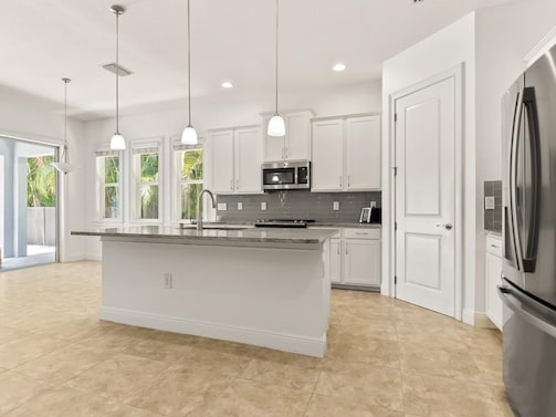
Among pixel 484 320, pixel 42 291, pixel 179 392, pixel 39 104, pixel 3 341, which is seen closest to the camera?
pixel 179 392

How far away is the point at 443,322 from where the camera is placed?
130 inches

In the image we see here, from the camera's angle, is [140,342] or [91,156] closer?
[140,342]

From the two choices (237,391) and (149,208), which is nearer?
(237,391)

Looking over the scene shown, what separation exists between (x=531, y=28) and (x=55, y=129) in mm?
7274

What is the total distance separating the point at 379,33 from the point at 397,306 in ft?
9.71

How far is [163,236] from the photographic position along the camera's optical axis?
2.60m

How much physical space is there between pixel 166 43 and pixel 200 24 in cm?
60

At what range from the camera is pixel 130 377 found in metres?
2.09

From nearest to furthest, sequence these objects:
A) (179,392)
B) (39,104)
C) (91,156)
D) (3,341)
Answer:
(179,392) → (3,341) → (39,104) → (91,156)

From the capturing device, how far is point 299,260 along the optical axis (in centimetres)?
252

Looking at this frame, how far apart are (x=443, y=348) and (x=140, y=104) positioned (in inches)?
226

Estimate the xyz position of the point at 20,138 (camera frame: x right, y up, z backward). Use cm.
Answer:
(-452, 122, -561)

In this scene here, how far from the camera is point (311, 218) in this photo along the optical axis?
17.3ft

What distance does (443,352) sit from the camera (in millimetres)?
2638

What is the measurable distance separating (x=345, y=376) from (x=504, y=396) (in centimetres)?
90

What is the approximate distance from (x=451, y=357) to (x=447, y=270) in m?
1.16

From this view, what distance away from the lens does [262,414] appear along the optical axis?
69.8 inches

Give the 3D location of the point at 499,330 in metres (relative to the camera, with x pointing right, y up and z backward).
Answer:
(1.97, -1.09, -3.11)

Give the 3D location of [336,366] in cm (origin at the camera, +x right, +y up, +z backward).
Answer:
(40, -110, -234)

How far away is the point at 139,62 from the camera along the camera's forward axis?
165 inches

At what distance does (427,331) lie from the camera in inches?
121

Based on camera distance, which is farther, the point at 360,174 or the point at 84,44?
the point at 360,174
